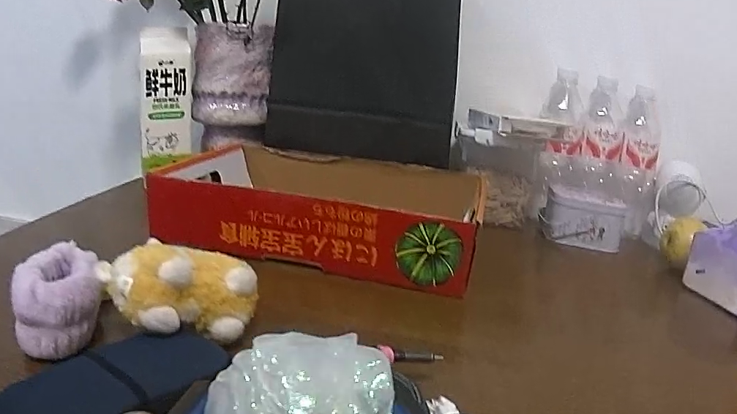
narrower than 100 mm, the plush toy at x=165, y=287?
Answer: yes
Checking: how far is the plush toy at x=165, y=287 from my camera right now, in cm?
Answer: about 31.5 cm
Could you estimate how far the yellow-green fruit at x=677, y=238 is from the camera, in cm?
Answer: about 55.5 cm
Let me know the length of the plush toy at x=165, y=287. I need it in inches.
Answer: about 4.1 in
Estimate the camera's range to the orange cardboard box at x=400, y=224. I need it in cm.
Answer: about 45.9 cm
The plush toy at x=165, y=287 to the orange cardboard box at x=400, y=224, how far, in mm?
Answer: about 225 mm
